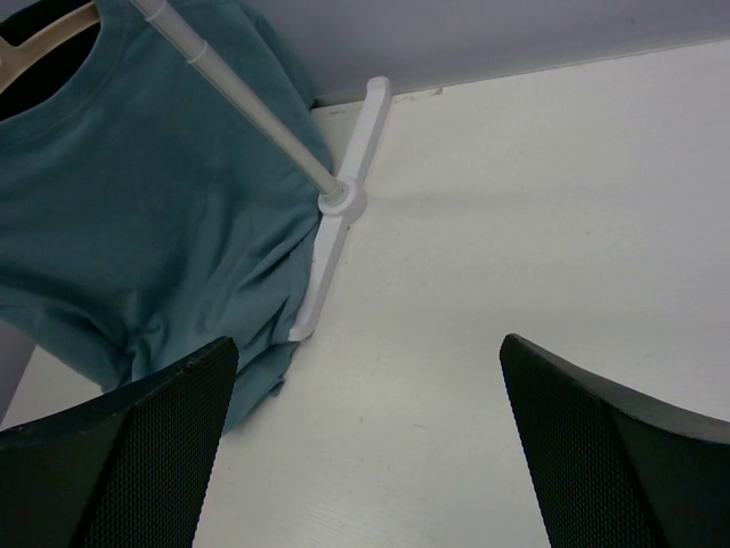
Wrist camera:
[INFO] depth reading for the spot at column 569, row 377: 10.2 centimetres
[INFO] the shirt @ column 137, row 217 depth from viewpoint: 53.6 centimetres
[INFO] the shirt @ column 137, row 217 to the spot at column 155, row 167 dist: 6.5 centimetres
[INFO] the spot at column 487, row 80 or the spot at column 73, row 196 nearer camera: The spot at column 73, row 196
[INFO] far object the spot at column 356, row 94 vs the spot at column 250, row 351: The spot at column 356, row 94
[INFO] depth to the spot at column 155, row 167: 52.5 centimetres
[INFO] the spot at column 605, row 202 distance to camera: 44.2 centimetres
